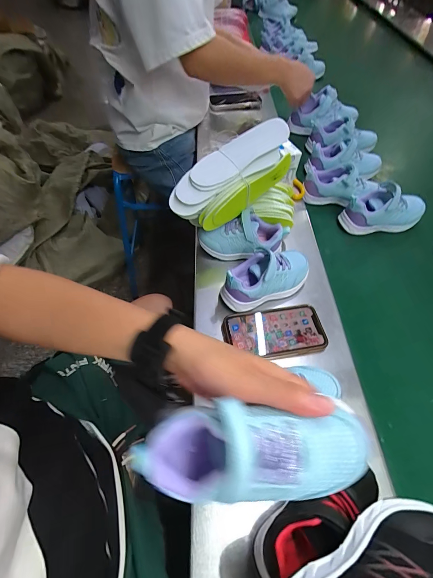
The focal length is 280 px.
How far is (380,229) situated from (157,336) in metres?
0.581

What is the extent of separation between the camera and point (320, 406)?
18.5 centimetres

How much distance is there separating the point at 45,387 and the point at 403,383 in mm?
566

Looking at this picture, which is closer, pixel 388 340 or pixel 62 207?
pixel 388 340

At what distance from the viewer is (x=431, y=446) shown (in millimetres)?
385

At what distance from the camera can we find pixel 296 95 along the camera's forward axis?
73.0 cm

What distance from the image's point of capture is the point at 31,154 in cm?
126.3

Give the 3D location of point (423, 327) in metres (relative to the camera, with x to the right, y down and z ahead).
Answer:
(0.373, 0.070, 0.505)

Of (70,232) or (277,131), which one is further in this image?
(70,232)

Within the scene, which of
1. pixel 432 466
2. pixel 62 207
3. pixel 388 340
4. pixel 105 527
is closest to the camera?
pixel 105 527

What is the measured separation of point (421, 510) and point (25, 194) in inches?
52.83

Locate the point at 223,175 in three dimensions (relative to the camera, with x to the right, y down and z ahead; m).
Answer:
(0.011, -0.174, 0.434)

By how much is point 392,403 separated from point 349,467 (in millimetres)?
294

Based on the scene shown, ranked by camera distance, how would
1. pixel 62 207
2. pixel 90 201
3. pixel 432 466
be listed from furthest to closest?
1. pixel 90 201
2. pixel 62 207
3. pixel 432 466

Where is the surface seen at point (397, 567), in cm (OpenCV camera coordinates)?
(13.8, 21.2, 21.2)

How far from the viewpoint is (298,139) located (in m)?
0.839

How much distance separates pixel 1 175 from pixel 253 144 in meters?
1.041

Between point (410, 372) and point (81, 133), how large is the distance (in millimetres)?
1861

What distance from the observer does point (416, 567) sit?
212 mm

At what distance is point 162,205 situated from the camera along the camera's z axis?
97.2 centimetres

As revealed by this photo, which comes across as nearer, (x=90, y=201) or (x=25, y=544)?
(x=25, y=544)

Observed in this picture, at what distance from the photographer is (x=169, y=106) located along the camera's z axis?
27.37 inches

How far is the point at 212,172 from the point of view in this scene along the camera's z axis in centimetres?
43.2
